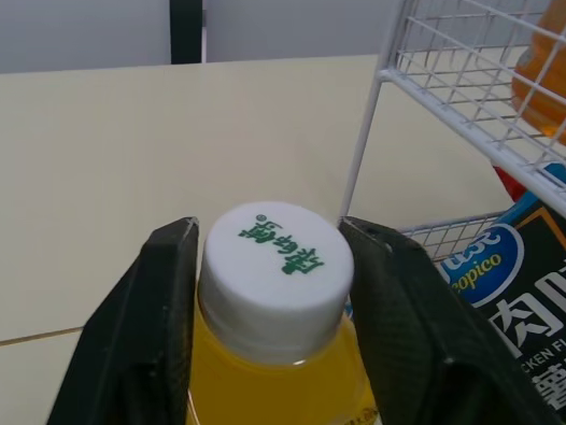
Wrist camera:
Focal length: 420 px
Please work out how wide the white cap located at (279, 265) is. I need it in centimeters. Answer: 2.7 cm
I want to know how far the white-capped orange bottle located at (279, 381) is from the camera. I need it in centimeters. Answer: 8.4 cm
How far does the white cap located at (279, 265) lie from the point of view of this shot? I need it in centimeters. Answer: 7.7 cm
